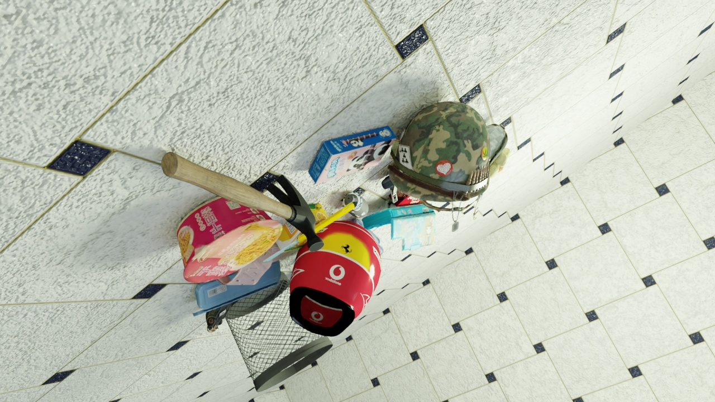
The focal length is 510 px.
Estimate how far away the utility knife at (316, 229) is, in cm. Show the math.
Edge pixels: (266, 262), (356, 202)
Physical span across the line of sight ~ 22.3 cm
Apparent span = sqrt((356 - 266)**2 + (262 - 202)**2) = 108 px
Distance = focal length * physical span / apparent span = 510 * 22.3 / 108 = 105.3 cm
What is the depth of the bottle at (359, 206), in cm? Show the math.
Edge pixels: (351, 192), (360, 218)
Physical span across the line of sight ~ 6.1 cm
Apparent span = sqrt((360 - 351)**2 + (218 - 192)**2) = 28 px
Distance = focal length * physical span / apparent span = 510 * 6.1 / 28 = 111.1 cm
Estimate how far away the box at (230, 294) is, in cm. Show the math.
Edge pixels: (196, 299), (280, 269)
Physical span across the line of sight ~ 20.4 cm
Apparent span = sqrt((280 - 196)**2 + (299 - 269)**2) = 89 px
Distance = focal length * physical span / apparent span = 510 * 20.4 / 89 = 116.9 cm
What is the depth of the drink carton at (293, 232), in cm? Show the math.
Edge pixels: (321, 204), (280, 250)
Physical span across the line of sight ~ 13.0 cm
Apparent span = sqrt((321 - 280)**2 + (250 - 204)**2) = 62 px
Distance = focal length * physical span / apparent span = 510 * 13.0 / 62 = 106.9 cm
